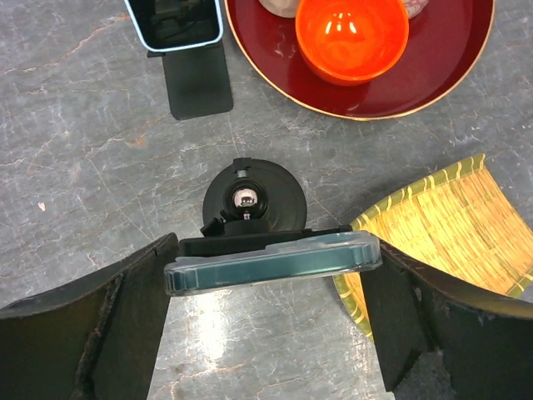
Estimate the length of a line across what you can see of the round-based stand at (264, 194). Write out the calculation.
Physical size ≈ 10.5 cm
Edges: (207, 189), (305, 199)
Apparent size = √((305 - 207)² + (199 - 189)²) = 99 px
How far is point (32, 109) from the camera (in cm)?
36.3
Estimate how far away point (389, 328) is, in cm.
11.0
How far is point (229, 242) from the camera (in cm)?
17.1
